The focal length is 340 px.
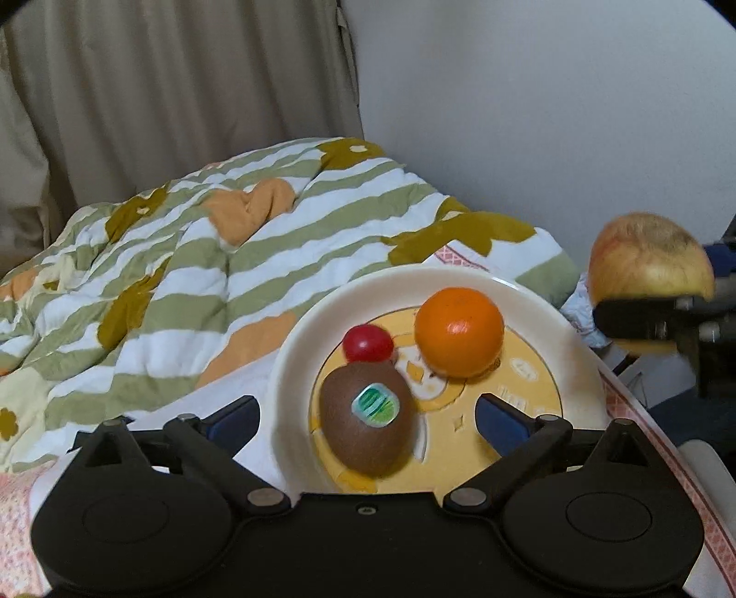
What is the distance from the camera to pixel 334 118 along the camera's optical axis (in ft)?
3.806

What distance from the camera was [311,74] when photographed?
3.347 ft

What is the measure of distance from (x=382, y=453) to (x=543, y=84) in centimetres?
71.4

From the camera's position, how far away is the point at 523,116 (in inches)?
23.01

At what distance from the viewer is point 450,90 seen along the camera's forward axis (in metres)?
0.709

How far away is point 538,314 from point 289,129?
4.217 ft

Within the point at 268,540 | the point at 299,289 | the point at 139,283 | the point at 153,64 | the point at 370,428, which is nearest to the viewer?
the point at 268,540

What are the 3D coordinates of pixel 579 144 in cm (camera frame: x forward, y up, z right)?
(51.0, 34.2, 40.6)

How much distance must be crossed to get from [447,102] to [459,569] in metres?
0.943

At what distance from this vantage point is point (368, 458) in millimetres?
163

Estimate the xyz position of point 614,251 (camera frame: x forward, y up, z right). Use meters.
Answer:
(0.120, 0.030, 0.106)

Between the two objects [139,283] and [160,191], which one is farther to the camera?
[160,191]

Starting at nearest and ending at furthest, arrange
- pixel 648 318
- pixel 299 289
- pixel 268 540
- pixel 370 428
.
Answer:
pixel 268 540 < pixel 648 318 < pixel 370 428 < pixel 299 289

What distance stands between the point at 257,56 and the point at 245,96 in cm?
15.9

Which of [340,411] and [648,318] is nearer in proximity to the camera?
[648,318]

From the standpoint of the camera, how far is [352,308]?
23.9 centimetres

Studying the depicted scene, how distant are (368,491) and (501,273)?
346mm

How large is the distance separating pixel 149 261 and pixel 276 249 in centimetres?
29.6

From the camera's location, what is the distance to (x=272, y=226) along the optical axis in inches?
27.37

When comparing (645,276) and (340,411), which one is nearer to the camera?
(645,276)

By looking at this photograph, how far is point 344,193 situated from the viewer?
0.731m

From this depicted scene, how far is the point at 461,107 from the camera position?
2.355 feet

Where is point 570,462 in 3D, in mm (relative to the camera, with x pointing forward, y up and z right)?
(86, -43, 62)
